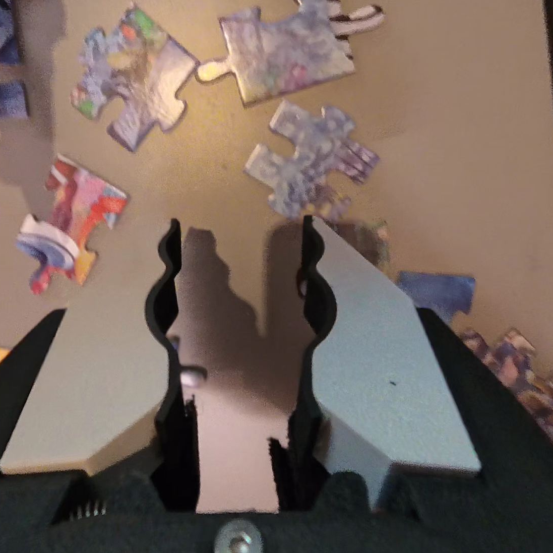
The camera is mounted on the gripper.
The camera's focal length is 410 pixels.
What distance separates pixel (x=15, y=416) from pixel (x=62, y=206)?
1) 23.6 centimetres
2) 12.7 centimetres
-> 2) 12.7 centimetres
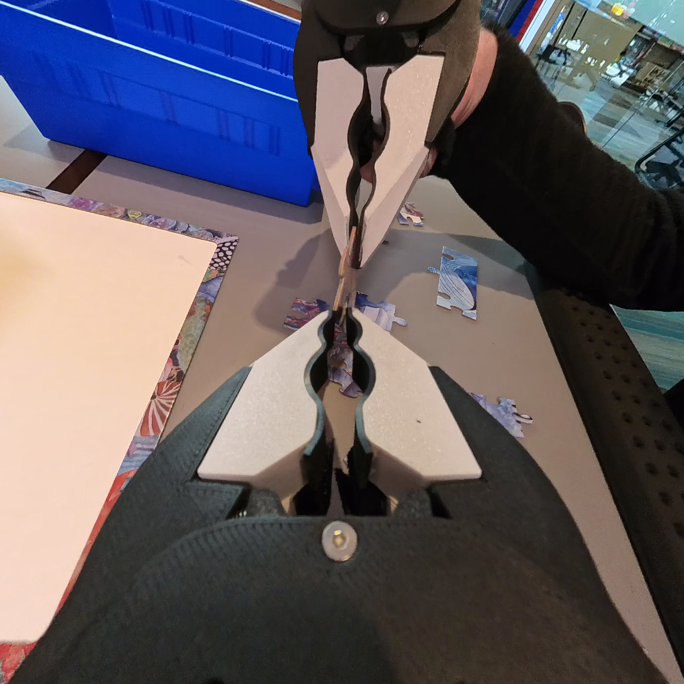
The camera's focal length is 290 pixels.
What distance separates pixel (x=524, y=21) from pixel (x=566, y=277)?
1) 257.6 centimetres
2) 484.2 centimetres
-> 2) 484.2 centimetres
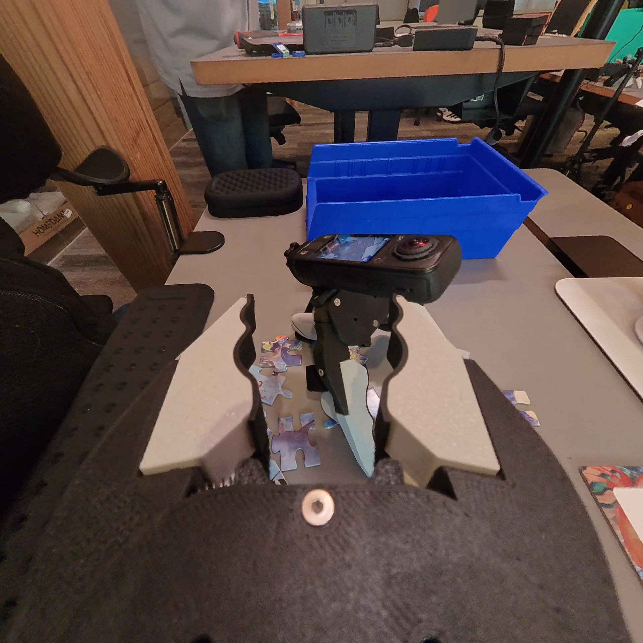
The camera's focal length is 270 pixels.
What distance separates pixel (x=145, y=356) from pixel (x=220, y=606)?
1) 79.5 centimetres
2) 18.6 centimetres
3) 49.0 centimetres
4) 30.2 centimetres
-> 4) 30.2 centimetres
